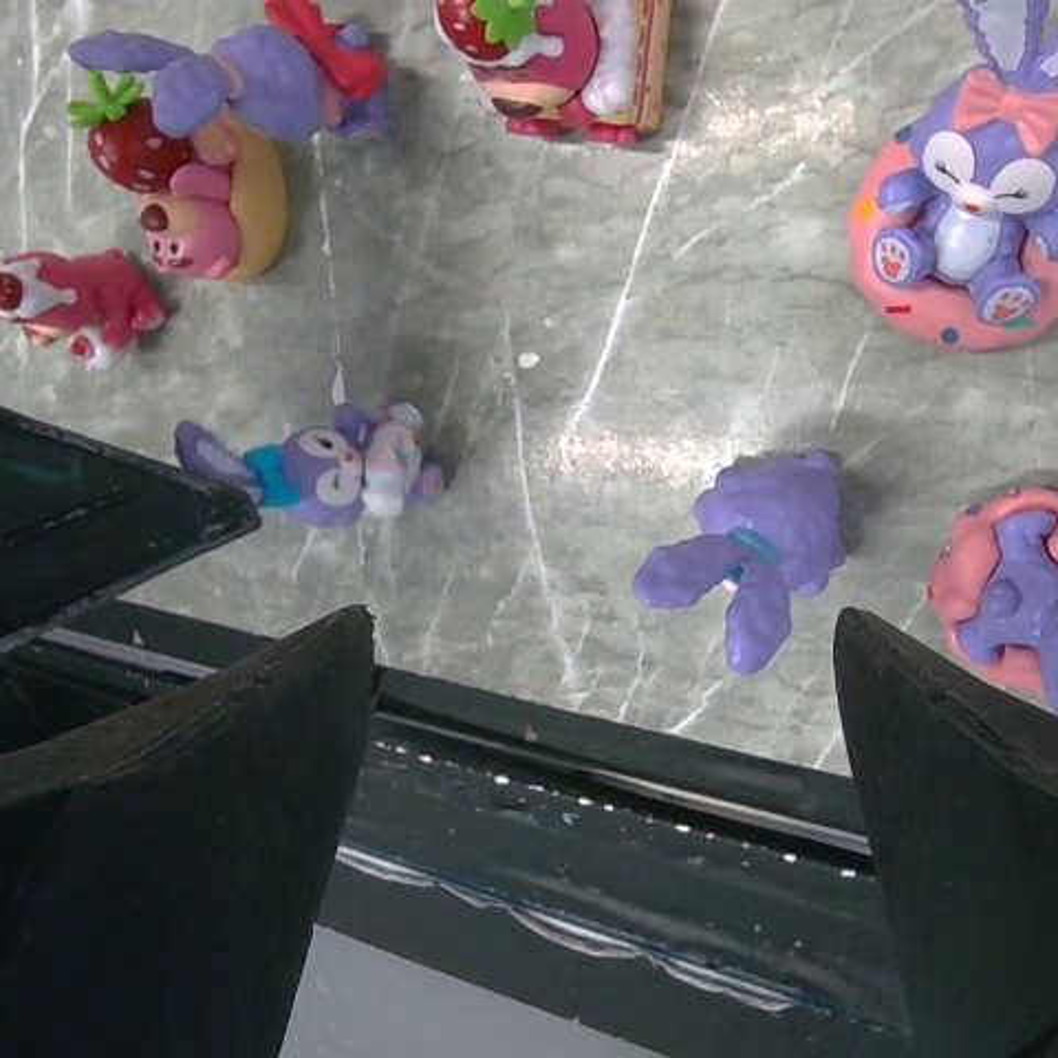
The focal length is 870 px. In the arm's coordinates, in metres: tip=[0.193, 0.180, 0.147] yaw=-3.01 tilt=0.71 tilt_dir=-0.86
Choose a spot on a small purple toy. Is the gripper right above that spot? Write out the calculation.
Small purple toy: pixel (772, 512)
Spot straight below the gripper: (762, 505)
Gap right in the image ≈ 0.003 m
Gap up in the image ≈ -0.001 m
Image right, in the arm's axes = (cos(yaw), sin(yaw)) = (cos(-3.01), sin(-3.01)) = (-0.991, -0.131)
Image up, in the arm's axes = (-sin(yaw), cos(yaw)) = (0.131, -0.991)
Move = gap right * image right + gap up * image up = 0.003 * (-0.991, -0.131) + (-0.001) * (0.131, -0.991) = (-0.003, 0.001) m
New position = tip + move = (0.193, 0.180) + (-0.003, 0.001) = (0.190, 0.181) m
Length of the move = sqrt((-0.003)^2 + 0.001^2) = 0.003 m
Lined up (within 0.02 m)? 0.003 < 0.02, so yes
